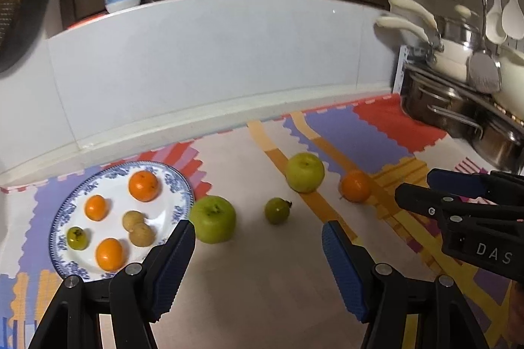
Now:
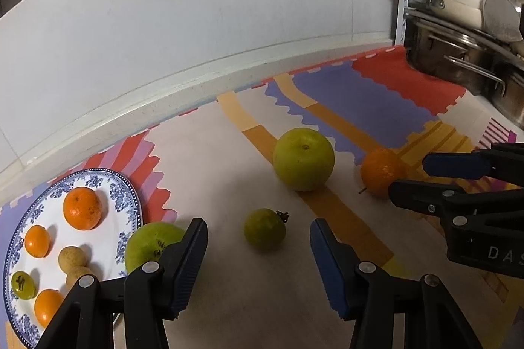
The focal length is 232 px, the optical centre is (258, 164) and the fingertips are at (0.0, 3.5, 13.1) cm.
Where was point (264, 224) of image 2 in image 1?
[276, 207]
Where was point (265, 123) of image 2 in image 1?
[281, 147]
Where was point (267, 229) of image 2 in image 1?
[279, 208]
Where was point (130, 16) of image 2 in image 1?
[191, 53]
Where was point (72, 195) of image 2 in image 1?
[138, 174]
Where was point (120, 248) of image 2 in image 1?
[175, 215]
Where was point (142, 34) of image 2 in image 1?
[199, 68]
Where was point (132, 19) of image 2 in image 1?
[193, 56]
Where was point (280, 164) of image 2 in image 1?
[289, 173]
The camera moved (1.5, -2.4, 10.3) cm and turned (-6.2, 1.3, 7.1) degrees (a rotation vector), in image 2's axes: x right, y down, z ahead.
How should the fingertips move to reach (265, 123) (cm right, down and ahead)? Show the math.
In image 1: (281, 147)
Lens distortion: small
With the camera's turn undone = (281, 147) rotated by (6.2, -1.3, -7.1) degrees = (272, 119)
Disparity in x = 272 - 265 = 7 px, too small to triangulate
Depth by eye ≈ 26.7 cm
Right of the camera = (x - centre x) · depth / focal length = (265 - 258) · 26.7 / 232 = 0.8 cm
Down from the camera = (y - centre y) · depth / focal length = (123 - 164) · 26.7 / 232 = -4.7 cm
Offset = (right, down, depth) - fingertips = (0.8, -4.7, 26.7) - (0.0, 3.5, 13.1) = (0.8, -8.2, 13.6) cm
Would the fingertips close on that exact spot? no
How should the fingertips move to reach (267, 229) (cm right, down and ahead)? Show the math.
In image 1: (279, 208)
Lens distortion: small
With the camera's turn undone = (279, 208) rotated by (6.2, -1.3, -7.1) degrees = (277, 180)
Disparity in y = 180 - 229 = -49 px
Pixels from centre = 180 - 164 = 16 px
Depth = (focal length · move down - pixels from centre · move ahead) / disparity = (232 · (-2.4) - 16 · 10.3) / (-49) = (-556.8 - 164.8) / (-49) = -721.6 / (-49) = 14.7 cm
Right of the camera ≈ 0.6 cm
Down from the camera ≈ 4.3 cm
Offset = (right, down, depth) - fingertips = (0.6, 4.3, 14.7) - (0.0, 3.5, 13.1) = (0.6, 0.8, 1.6) cm
Would the fingertips close on that exact spot? maybe
